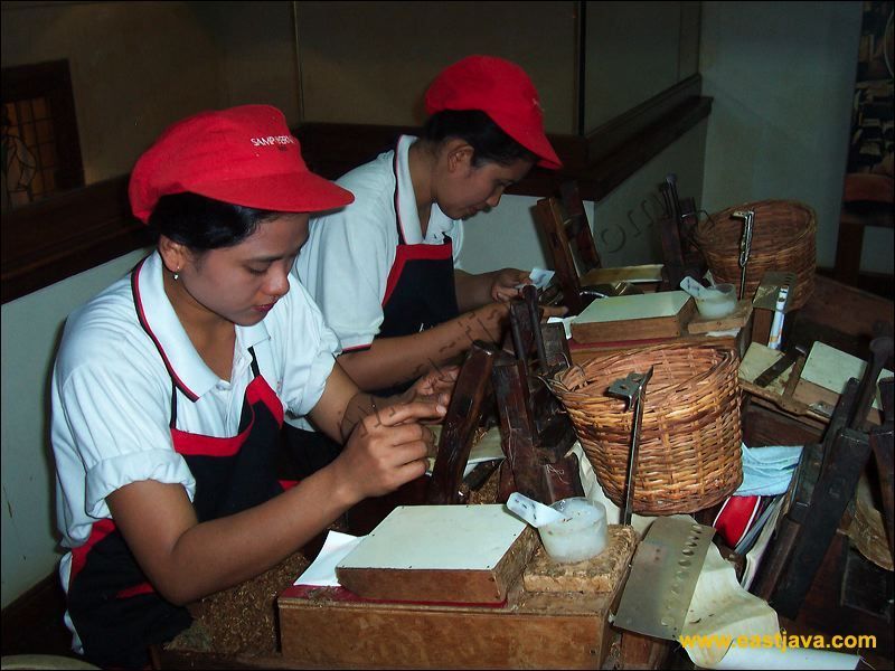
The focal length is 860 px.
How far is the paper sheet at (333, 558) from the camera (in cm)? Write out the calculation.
Opposite edges: (294, 585), (364, 538)
Actual size parallel to the image plane ~ 13.6 cm
Apparent size = sqrt((364 - 294)**2 + (585 - 538)**2) = 84 px
Depth = focal length * actual size / apparent size = 860 * 13.6 / 84 = 139.2 cm
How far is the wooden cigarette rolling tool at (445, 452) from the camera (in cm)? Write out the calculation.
Opposite edges: (492, 344), (349, 534)
Actual size parallel to the image plane ~ 41.1 cm
Apparent size = sqrt((492 - 349)**2 + (534 - 344)**2) = 238 px
Depth = focal length * actual size / apparent size = 860 * 41.1 / 238 = 148.5 cm
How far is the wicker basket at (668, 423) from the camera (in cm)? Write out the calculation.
Opposite edges: (550, 388), (741, 388)
Actual size parallel to the image plane ~ 32.7 cm
Apparent size = 741 - 550 = 191 px
Depth = focal length * actual size / apparent size = 860 * 32.7 / 191 = 147.2 cm
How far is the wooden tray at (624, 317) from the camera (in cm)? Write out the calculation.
Opposite edges: (570, 323), (694, 312)
Actual size parallel to the image plane ~ 29.2 cm
Apparent size = sqrt((694 - 570)**2 + (323 - 312)**2) = 124 px
Depth = focal length * actual size / apparent size = 860 * 29.2 / 124 = 202.5 cm
